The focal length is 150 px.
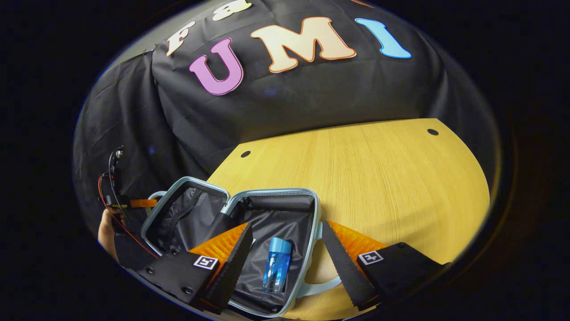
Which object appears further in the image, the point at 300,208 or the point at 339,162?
the point at 339,162

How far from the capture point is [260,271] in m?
0.212

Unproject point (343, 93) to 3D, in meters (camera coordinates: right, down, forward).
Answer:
(0.246, -0.337, 0.490)

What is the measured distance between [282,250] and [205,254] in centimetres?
19.8

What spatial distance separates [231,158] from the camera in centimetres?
70.3

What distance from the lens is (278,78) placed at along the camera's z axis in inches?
19.33

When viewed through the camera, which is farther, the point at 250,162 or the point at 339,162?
the point at 250,162

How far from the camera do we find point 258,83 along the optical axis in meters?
0.514

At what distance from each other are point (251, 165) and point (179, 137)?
0.613m

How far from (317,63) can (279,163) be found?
19.12 inches

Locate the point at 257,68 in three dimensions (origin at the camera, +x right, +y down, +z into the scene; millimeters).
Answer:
(-117, -459, 466)

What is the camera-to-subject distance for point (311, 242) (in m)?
0.201

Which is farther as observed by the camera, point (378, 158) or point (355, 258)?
point (378, 158)

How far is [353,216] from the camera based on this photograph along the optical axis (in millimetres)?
279

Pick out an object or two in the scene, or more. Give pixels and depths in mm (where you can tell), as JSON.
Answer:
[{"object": "blue bottle", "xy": [276, 264], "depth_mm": 205}, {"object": "suitcase", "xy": [249, 249]}, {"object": "table", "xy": [378, 178], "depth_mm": 330}]

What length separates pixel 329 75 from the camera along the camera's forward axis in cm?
44.8

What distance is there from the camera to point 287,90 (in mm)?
525

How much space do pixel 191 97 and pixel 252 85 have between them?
0.379m
